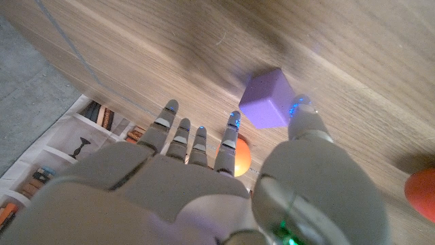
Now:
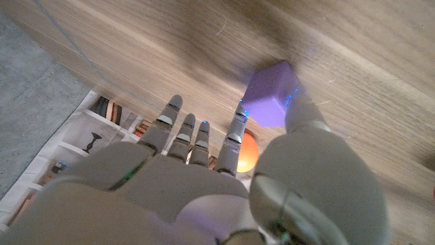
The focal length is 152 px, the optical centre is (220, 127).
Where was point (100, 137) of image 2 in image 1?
[89, 142]
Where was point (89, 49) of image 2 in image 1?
[88, 53]
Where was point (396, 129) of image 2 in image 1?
[370, 133]
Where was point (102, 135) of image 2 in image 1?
[91, 140]
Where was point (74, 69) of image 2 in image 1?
[68, 72]
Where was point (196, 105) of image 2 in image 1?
[192, 111]
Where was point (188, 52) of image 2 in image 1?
[189, 59]
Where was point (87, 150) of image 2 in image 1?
[74, 155]
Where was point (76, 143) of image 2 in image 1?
[62, 148]
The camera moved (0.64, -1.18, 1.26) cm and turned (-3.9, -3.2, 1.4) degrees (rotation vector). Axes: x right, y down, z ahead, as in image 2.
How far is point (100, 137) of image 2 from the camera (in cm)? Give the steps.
In image 1: (89, 142)
Lens distortion: small
Without the rotation = (89, 142) rotated by (3.9, 3.2, -1.4) degrees = (104, 134)
Disparity in x = 104 - 100 = 4 px, too small to triangulate
Depth by eye ≈ 65.8 cm
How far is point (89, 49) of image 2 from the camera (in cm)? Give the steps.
In image 1: (88, 53)
Lens distortion: small, but non-square pixels can throw off triangulation
Depth by eye ≈ 31.4 cm
